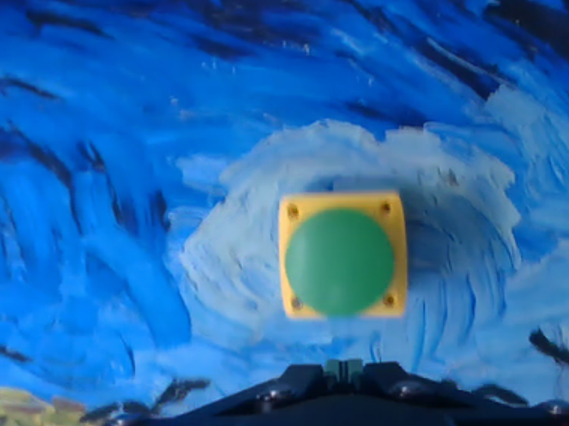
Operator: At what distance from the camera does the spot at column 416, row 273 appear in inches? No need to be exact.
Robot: 17 inches.
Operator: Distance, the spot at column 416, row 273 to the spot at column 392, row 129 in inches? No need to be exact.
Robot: 4 inches.
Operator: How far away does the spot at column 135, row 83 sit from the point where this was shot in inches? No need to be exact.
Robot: 18 inches.
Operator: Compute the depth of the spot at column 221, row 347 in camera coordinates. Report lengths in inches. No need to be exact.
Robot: 18 inches.
